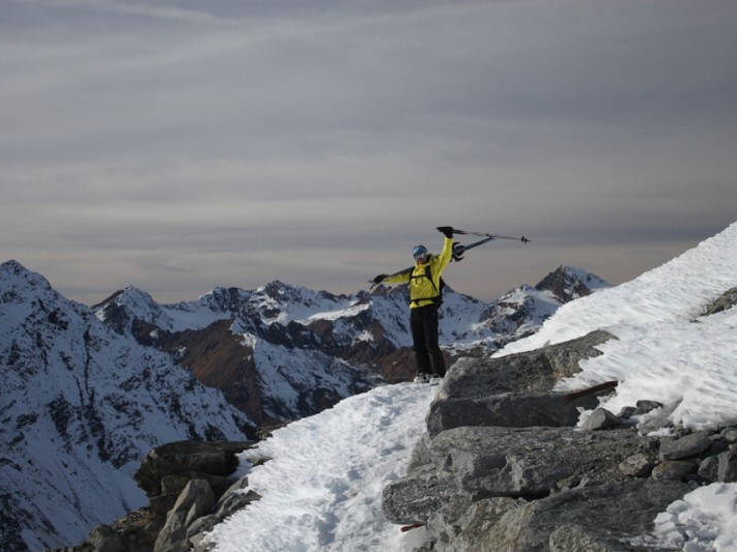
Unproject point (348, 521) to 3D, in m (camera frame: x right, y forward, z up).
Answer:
(-0.36, 15.64, -4.46)

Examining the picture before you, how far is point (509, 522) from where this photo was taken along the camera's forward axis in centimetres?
1092

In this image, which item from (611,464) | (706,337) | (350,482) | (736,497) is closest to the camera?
(736,497)

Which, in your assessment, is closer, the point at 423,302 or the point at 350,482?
the point at 350,482

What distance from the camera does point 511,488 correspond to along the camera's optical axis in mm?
11999

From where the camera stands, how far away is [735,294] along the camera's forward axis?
59.8 ft

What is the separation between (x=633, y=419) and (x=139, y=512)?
1462 cm

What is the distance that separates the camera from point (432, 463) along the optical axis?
1414cm

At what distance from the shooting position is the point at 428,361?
23290 mm

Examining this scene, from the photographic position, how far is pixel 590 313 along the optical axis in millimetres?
21040

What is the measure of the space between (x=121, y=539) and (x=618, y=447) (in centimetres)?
1391

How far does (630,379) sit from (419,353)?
9.64 meters

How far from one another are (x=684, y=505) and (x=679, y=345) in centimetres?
535

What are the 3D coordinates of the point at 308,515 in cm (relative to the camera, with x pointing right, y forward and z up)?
(-114, 1643, -456)

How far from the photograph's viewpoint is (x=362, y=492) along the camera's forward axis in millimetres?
16391

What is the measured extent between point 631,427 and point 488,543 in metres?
3.03

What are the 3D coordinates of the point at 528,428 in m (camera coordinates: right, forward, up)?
(2.53, 13.65, -2.42)

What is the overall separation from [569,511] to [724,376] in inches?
130

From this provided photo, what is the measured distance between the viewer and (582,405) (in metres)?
14.8

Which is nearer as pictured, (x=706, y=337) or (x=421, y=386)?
(x=706, y=337)

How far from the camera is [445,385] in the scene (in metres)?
17.1

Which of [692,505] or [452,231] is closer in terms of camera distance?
[692,505]

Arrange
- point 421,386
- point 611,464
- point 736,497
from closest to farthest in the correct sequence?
point 736,497 < point 611,464 < point 421,386
